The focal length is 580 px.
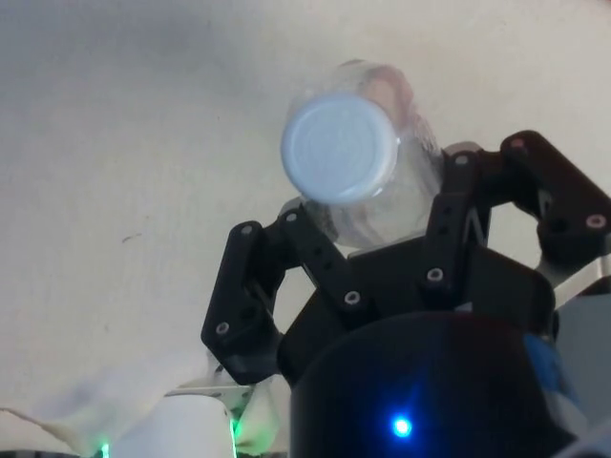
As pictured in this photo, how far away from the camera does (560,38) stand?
0.411m

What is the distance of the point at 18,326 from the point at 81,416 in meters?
0.161

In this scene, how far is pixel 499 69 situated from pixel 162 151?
24.4cm

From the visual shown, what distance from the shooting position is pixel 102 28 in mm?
316

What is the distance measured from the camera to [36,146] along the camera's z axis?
1.192 ft

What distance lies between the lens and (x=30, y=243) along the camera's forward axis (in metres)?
0.427

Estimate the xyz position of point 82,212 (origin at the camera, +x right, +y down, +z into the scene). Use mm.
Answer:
(-160, -19, 416)

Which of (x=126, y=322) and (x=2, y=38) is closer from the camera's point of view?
(x=2, y=38)

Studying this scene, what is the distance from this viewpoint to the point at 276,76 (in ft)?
1.216

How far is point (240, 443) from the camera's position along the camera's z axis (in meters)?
0.716

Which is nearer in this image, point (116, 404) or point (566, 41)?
point (566, 41)

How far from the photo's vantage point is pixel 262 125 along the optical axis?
0.398m

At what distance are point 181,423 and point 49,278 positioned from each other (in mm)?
243

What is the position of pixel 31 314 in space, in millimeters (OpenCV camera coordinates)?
(-231, 63, 491)

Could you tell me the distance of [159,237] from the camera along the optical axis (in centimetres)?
45.8

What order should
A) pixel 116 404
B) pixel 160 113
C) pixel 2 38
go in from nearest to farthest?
pixel 2 38, pixel 160 113, pixel 116 404

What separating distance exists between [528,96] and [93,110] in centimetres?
31.4
